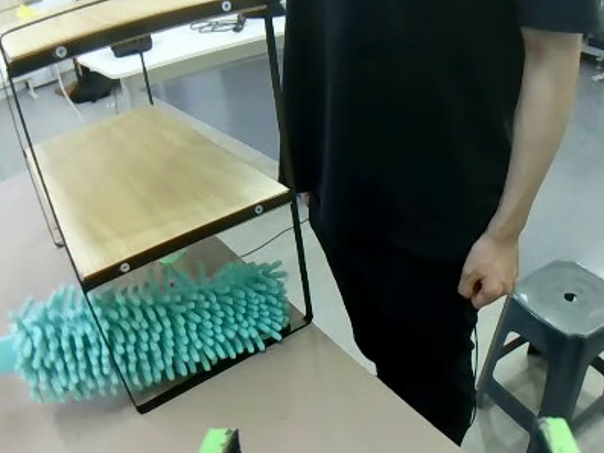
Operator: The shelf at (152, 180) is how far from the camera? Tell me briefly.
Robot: Around 559 mm.
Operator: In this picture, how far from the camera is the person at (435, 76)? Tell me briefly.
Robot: The person at (435, 76) sits about 522 mm away.
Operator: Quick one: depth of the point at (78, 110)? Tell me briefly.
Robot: The depth is 4300 mm.
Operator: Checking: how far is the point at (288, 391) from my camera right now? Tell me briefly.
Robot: It's roughly 503 mm from the lens.
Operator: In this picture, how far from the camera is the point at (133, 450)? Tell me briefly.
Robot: Looks like 461 mm.
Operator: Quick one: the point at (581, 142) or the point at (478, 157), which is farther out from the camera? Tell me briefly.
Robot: The point at (581, 142) is farther.
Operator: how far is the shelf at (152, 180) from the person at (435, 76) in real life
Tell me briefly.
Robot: Straight line: 306 mm.
